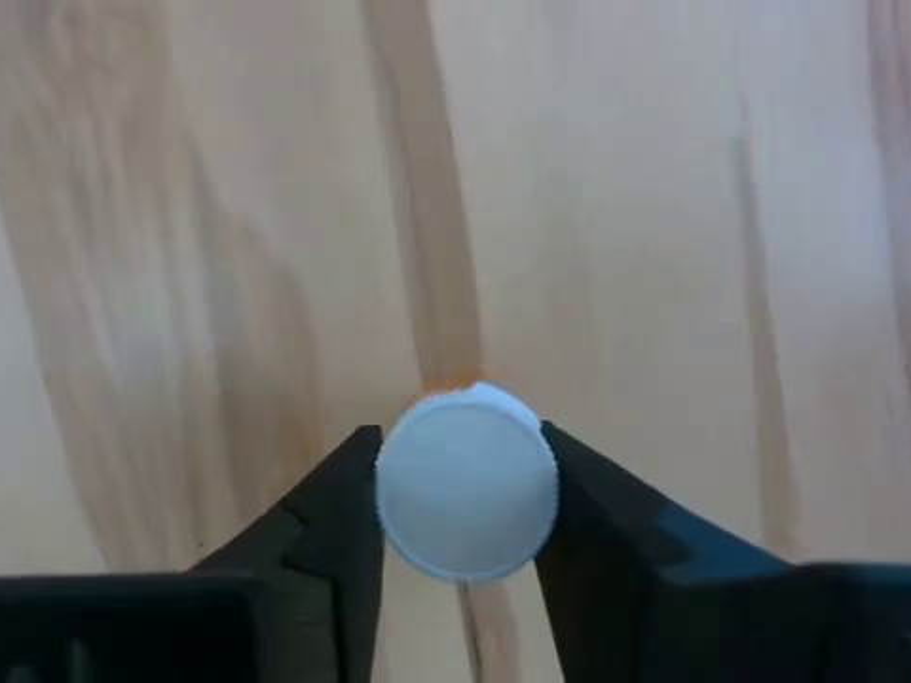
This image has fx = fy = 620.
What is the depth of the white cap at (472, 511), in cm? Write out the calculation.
Actual size ≈ 2.5 cm
Opposite edges: (444, 396), (490, 580)
Apparent size = √((490 - 444)² + (580 - 396)²) = 190 px
Distance from the camera = focal length × actual size / apparent size = 620 × 2.5 / 190 = 8.2 cm
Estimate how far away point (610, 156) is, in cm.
14.6
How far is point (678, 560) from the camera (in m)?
0.060
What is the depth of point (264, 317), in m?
0.143
